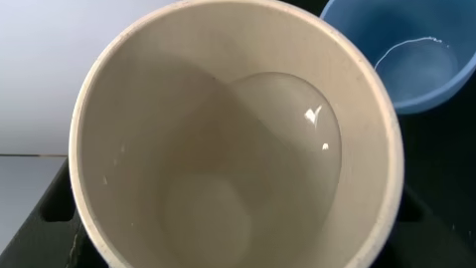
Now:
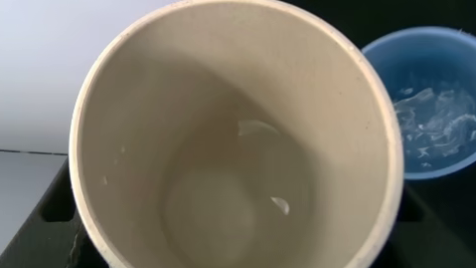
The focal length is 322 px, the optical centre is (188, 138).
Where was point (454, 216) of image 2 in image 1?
[450, 159]
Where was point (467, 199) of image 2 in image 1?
[460, 140]
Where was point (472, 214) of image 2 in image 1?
[467, 154]
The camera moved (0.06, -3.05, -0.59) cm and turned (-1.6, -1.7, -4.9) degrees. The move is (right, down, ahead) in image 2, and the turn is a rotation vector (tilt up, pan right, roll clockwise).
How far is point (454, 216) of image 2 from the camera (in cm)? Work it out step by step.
Match in image 1: (450, 159)
Lens distortion: small
With the camera's turn undone = (450, 159) rotated by (1.6, 1.7, 4.9) degrees = (463, 174)
Parallax in y = 174 − 216 = -42 px
Pixels from centre = 174 − 138 = 36 px
Depth = (focal length × move down − pixels from centre × move ahead) / parallax = (322 × (-3.05) − 36 × (-0.59)) / (-42) = (-982.1 − (-21.24)) / (-42) = -960.86 / (-42) = 22.9 cm
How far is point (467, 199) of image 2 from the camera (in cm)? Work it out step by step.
Match in image 1: (460, 140)
Lens distortion: small
With the camera's turn undone = (460, 140) rotated by (1.6, 1.7, 4.9) degrees = (476, 155)
Parallax in y = 155 − 199 = -44 px
Pixels from centre = 155 − 138 = 17 px
Depth = (focal length × move down − pixels from centre × move ahead) / parallax = (322 × (-3.05) − 17 × (-0.59)) / (-44) = (-982.1 − (-10.03)) / (-44) = -972.07 / (-44) = 22.1 cm
